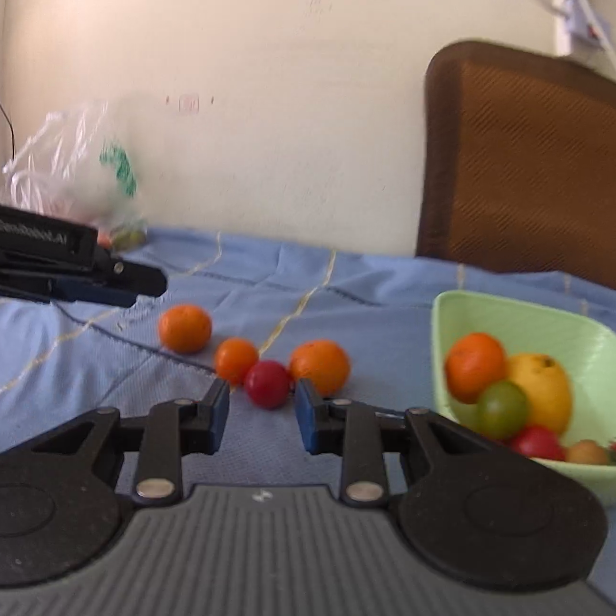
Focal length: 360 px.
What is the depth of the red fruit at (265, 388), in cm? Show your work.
Physical size: about 2.9 cm
Edges: (260, 407), (275, 360)
Size in pixels = sqrt((275 - 260)^2 + (407 - 360)^2) = 49 px
Distance from the camera = focal length * physical size / size in pixels = 360 * 2.9 / 49 = 21.3 cm
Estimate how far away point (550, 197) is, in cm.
28.0
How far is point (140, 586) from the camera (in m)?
0.034
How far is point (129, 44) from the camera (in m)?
0.423
